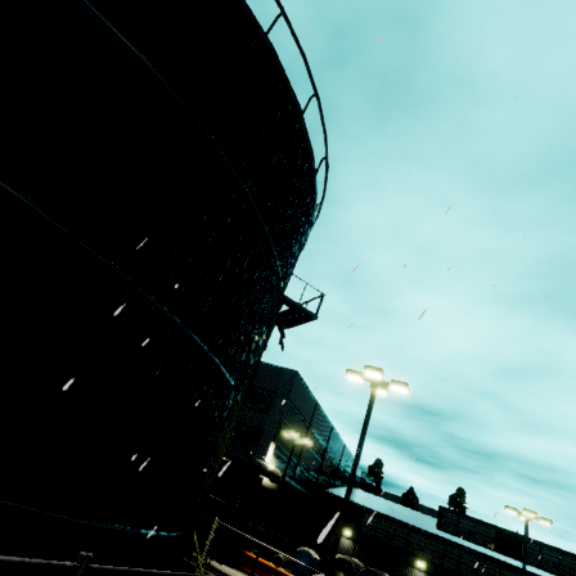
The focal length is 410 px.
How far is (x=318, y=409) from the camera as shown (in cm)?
4315

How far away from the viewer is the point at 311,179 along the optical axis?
11533 mm

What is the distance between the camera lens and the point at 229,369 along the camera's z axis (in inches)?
350

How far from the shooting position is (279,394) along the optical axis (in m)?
35.7

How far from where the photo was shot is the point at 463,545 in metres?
34.7

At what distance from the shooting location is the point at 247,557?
99.2 feet

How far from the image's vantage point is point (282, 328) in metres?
13.1

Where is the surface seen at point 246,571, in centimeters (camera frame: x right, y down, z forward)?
(-313, 2008, 2968)

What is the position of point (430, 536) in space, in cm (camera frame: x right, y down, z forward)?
(1145, 2047, 3566)

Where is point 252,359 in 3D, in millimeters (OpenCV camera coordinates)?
(-966, 1843, 10627)

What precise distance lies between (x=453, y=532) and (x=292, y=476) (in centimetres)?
1454

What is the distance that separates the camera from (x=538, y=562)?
1403 inches

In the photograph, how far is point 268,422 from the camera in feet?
113
